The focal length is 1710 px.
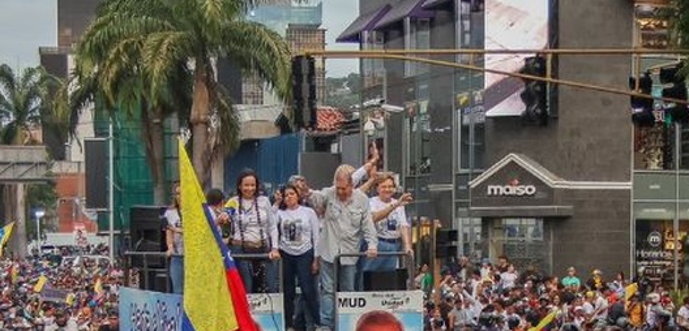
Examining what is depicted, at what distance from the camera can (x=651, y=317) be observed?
1106 inches

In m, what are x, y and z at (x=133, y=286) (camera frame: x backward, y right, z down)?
(-16.02, -1.98, 1.13)

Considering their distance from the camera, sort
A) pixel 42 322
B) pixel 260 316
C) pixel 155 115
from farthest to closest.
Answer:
pixel 155 115, pixel 42 322, pixel 260 316

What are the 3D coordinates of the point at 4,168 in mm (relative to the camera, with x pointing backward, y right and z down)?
(-64456, -12856, 119)

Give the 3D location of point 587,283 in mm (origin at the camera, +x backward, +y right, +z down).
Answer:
(-40112, 5675, 2757)

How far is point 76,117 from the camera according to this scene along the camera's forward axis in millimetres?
45531

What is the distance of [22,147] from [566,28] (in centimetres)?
2684

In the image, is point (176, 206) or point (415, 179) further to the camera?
point (415, 179)

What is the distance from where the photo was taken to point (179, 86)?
129 feet

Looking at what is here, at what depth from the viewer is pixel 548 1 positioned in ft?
147

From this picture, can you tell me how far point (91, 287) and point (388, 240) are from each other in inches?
1183

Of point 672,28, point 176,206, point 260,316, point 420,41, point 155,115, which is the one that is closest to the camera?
point 260,316

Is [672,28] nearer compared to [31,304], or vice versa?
[672,28]

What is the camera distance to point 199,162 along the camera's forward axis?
3818cm

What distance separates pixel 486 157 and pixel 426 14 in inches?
210

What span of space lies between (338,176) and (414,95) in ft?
126

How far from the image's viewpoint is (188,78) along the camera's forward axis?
39.3 meters

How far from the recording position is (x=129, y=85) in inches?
1547

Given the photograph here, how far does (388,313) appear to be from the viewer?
13.4 m

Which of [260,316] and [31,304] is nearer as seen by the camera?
[260,316]

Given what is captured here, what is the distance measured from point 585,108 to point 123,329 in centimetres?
3113

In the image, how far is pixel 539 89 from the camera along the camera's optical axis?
44.6 m

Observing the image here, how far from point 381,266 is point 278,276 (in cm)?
91
